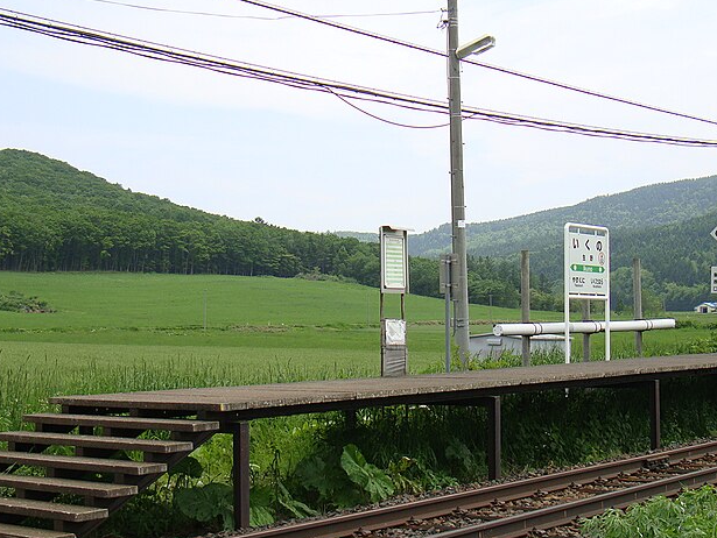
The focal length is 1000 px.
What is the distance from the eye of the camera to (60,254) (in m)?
60.3

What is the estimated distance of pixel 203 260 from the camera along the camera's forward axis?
71.0 m

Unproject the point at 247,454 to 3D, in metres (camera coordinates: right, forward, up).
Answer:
(-0.96, 8.58, -1.61)

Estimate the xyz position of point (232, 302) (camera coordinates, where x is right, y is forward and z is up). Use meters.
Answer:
(-7.90, 62.43, -2.10)

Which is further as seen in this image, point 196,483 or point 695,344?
point 695,344

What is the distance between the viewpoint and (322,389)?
1043 centimetres

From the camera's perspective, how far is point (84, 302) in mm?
57205

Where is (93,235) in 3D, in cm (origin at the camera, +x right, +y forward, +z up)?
(-1673, 6300, 208)

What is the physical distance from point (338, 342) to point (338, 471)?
3539 cm

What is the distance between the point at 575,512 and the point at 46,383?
8.05 meters

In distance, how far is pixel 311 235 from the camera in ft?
247

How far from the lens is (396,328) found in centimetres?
1547

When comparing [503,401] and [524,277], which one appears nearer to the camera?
[503,401]

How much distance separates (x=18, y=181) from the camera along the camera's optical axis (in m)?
69.7

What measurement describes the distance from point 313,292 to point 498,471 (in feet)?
185

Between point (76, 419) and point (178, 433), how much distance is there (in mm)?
1501

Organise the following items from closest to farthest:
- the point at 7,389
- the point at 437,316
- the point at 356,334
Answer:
the point at 7,389, the point at 356,334, the point at 437,316

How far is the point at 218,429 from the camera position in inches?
337

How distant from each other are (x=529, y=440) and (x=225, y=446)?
397 cm

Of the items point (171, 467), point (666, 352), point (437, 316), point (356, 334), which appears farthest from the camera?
point (437, 316)

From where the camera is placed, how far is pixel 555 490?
10403 millimetres

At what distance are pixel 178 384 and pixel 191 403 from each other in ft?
20.1

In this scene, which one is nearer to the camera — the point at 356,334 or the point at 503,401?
the point at 503,401
